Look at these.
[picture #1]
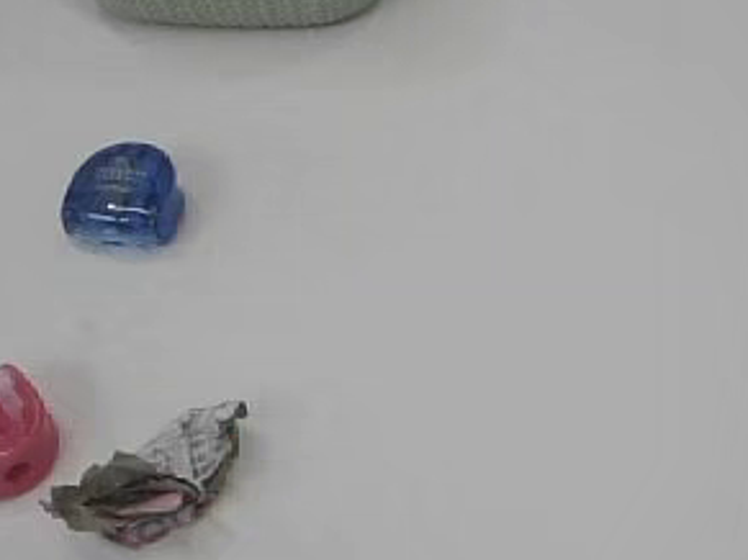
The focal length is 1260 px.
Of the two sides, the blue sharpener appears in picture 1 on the left.
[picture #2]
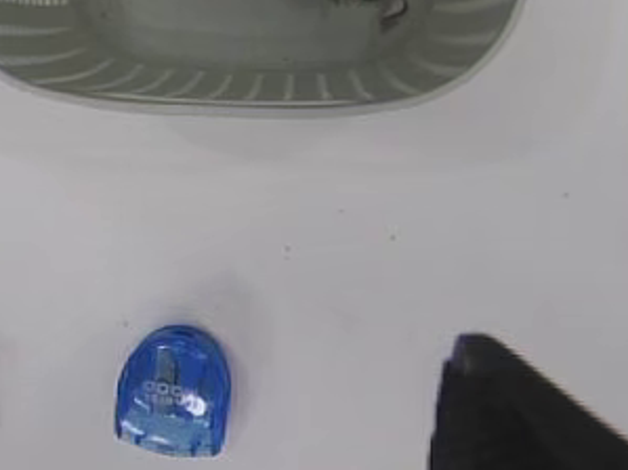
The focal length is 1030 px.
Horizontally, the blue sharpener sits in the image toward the left.
